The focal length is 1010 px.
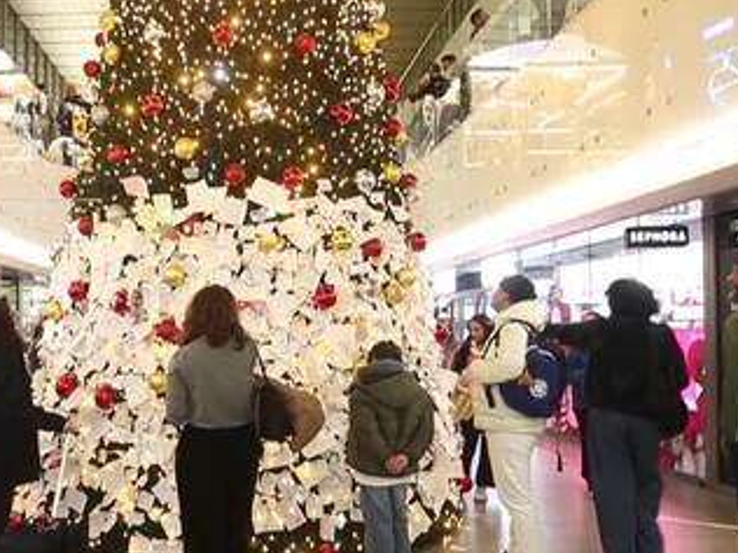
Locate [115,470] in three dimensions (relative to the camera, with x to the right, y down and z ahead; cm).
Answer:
(-136, 104, 526)

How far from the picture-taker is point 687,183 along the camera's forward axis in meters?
7.68

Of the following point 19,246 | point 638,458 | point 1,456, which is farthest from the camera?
point 19,246

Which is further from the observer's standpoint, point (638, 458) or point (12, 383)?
point (638, 458)

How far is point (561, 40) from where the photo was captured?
10.5m

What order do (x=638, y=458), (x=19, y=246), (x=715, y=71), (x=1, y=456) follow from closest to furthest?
(x=1, y=456)
(x=638, y=458)
(x=715, y=71)
(x=19, y=246)

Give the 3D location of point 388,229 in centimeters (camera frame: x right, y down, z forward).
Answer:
(10, -27, 600)

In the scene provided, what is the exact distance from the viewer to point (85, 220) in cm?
568

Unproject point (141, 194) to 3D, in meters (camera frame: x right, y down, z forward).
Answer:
(-1.28, -0.46, 5.55)

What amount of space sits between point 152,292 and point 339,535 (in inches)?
66.0

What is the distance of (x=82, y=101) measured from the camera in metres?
6.06

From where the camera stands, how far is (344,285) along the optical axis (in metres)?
5.60

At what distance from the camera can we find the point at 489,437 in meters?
5.41

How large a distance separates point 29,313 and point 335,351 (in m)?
17.0

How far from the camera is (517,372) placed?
5.20 meters

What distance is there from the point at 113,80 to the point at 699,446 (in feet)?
20.9

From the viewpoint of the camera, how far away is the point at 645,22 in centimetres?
824

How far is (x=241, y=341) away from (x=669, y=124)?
15.3 ft

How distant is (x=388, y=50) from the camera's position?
21.3m

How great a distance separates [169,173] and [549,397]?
94.3 inches

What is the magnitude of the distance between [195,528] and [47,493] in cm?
170

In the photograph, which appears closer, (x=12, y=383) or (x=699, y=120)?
(x=12, y=383)

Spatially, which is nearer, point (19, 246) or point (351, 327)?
point (351, 327)
